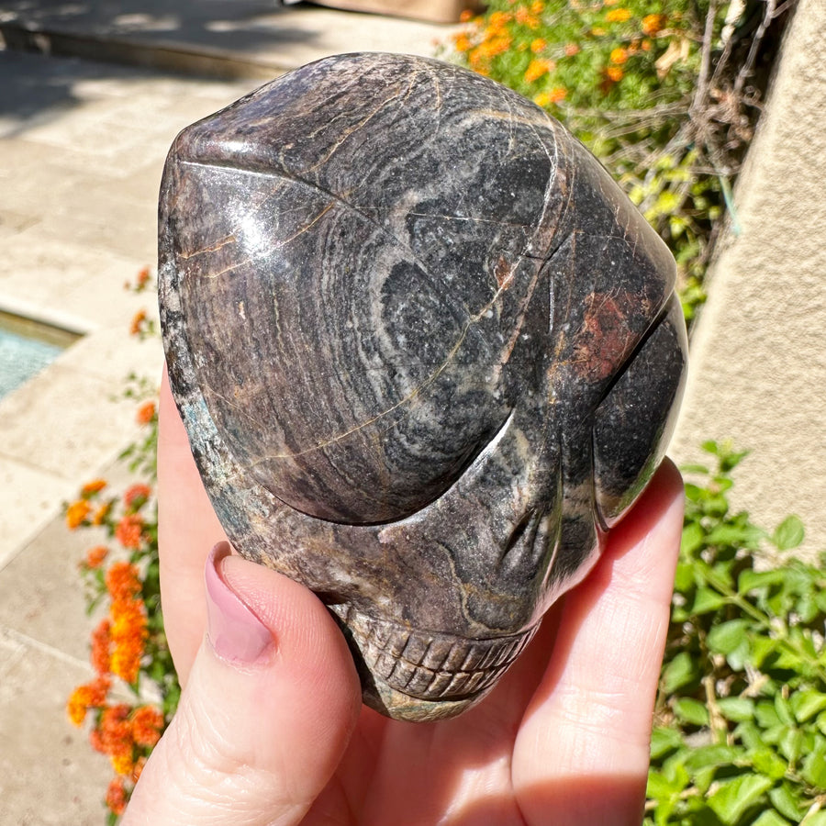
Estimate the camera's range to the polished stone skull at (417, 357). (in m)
0.141 metres.
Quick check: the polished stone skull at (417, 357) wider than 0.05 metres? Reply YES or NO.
YES
